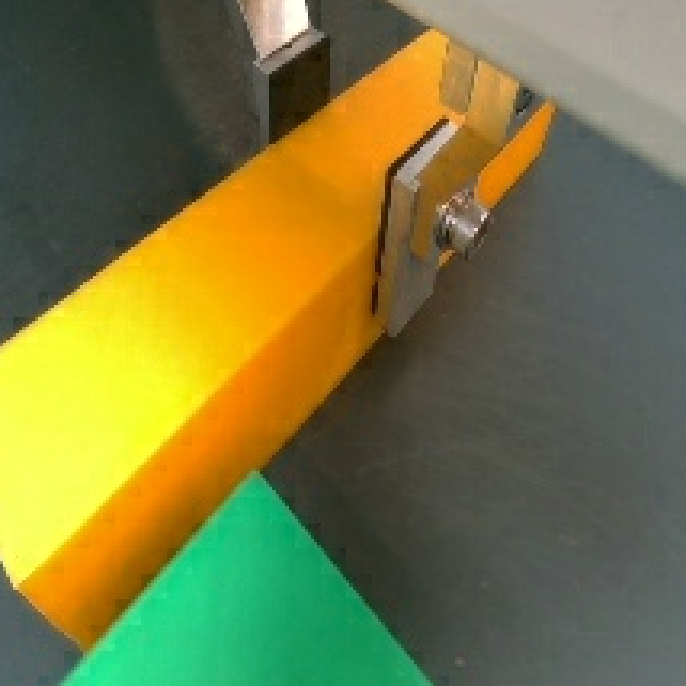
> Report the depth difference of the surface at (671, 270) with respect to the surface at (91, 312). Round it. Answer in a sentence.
The surface at (671, 270) is more remote from the camera than the surface at (91, 312) by 3 in.
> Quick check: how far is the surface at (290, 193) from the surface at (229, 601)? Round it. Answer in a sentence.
The vector from the surface at (290, 193) to the surface at (229, 601) has a length of 3 in.
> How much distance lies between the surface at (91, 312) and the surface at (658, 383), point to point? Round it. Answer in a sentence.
The 3D distance between the surface at (91, 312) and the surface at (658, 383) comes to 6 in.
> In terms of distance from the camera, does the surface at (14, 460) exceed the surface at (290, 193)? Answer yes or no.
No
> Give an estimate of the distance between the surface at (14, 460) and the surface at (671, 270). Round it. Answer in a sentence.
The estimated distance from the surface at (671, 270) to the surface at (14, 460) is 8 in.
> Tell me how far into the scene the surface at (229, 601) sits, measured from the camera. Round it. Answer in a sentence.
The camera sees the surface at (229, 601) at a depth of 3 in.
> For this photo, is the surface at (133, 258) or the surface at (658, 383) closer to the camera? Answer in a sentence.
In this photo, of the surface at (133, 258) and the surface at (658, 383), the one closer to the camera is the surface at (133, 258).
